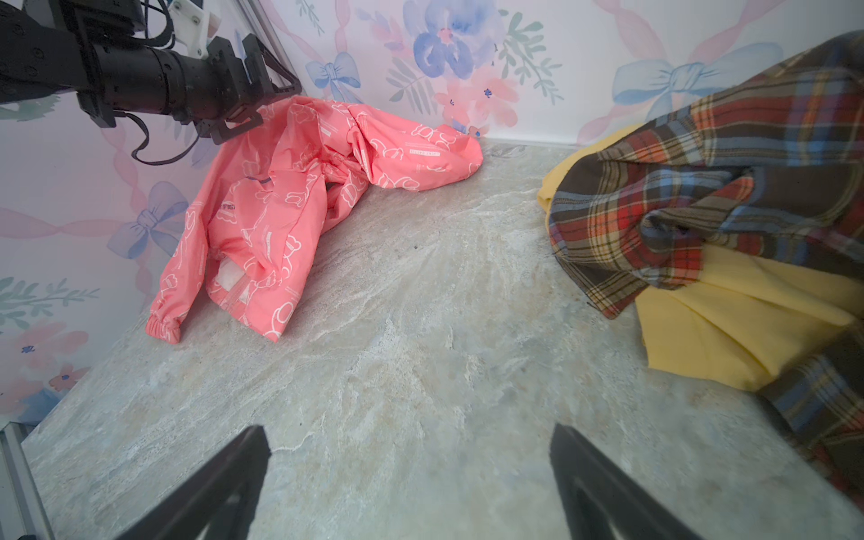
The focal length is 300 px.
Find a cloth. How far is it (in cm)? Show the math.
Location: (289, 177)
Endpoints: (145, 330), (396, 116)
Size in pixels = sqrt((396 - 145)**2 + (330 - 116)**2) = 330 px
True size ~ 49.5 cm
Depth = focal length * true size / size in pixels = 300 * 49.5 / 330 = 45.0 cm
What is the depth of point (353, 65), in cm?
57.4
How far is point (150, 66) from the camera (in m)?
0.285
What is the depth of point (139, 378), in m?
0.441
